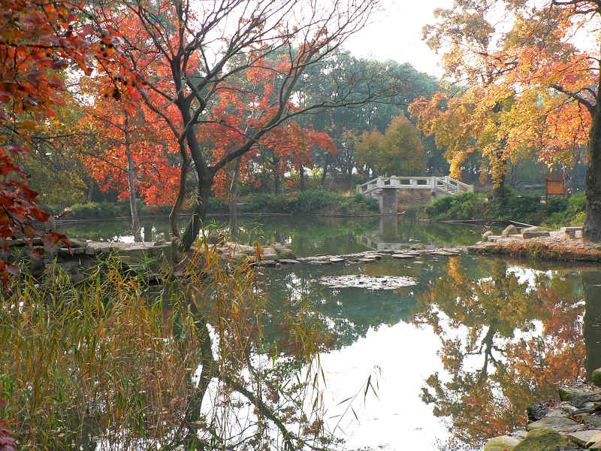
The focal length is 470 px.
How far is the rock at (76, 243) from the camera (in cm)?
760.7
